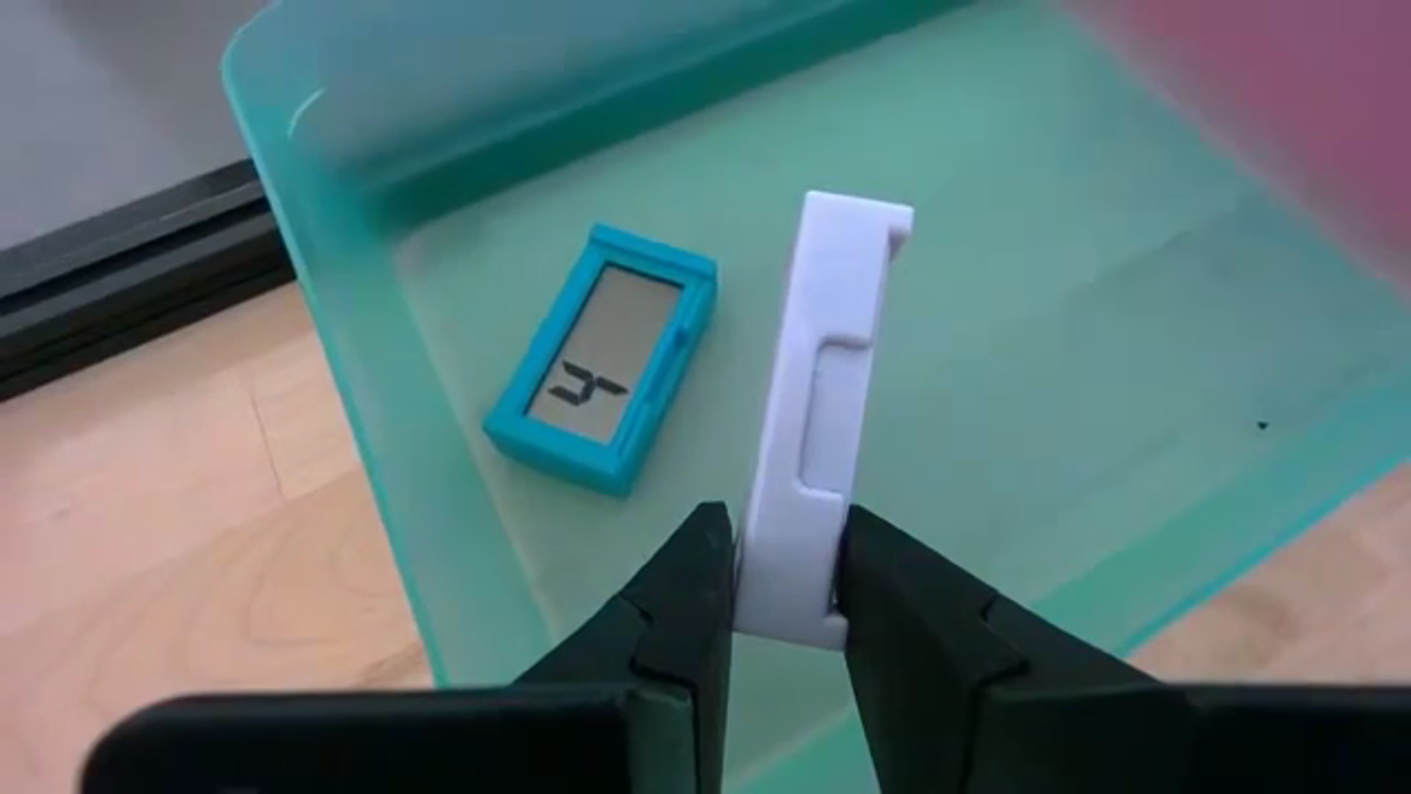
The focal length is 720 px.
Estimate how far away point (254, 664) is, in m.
0.157
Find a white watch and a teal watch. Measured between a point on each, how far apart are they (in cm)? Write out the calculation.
White watch: pixel (821, 398), depth ≈ 9.8 cm
Teal watch: pixel (600, 351), depth ≈ 17.5 cm
Gap across the image ≈ 4.4 cm
Depth gap = 17.5 - 9.8 = 7.7 cm
Straight-line distance = sqrt(gap across the image^2 + depth gap^2) = sqrt(4.4^2 + 7.7^2) = 8.9 cm
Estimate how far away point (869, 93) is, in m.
0.226
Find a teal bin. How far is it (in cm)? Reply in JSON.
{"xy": [1147, 351], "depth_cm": 18.5}
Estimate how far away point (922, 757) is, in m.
0.071
